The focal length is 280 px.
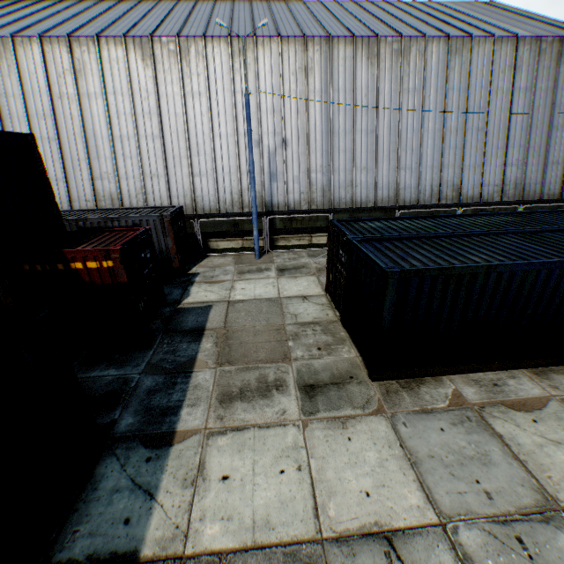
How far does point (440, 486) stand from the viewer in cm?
485

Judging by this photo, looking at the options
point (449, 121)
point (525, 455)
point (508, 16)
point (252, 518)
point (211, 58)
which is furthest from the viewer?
point (508, 16)

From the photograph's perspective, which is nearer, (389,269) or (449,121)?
(389,269)

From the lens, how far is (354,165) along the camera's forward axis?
1773 cm

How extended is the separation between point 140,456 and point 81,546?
4.64 feet

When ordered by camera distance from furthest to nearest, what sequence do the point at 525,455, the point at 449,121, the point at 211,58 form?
1. the point at 449,121
2. the point at 211,58
3. the point at 525,455

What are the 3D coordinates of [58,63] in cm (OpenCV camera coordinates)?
(-1234, -1205, 1558)

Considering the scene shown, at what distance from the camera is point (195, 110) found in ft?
54.3

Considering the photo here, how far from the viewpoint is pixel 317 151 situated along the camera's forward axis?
57.5ft

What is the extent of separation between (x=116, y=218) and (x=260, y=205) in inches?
327

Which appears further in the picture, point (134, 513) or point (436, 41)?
point (436, 41)

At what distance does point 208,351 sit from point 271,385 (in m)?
2.41

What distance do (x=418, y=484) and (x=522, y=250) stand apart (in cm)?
611

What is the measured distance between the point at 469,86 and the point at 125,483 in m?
24.5

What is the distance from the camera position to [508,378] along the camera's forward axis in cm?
709

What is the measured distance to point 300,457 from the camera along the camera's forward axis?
17.6 ft

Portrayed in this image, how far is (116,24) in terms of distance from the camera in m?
17.5

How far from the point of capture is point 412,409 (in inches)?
249

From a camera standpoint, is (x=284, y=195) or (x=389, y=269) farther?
(x=284, y=195)

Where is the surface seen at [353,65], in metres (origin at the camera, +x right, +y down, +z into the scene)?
(4.25, -12.81, 16.70)

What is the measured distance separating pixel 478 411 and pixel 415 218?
275 inches

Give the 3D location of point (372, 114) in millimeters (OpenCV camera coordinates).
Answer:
(5555, -10325, 17344)

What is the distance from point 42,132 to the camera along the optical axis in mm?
16141
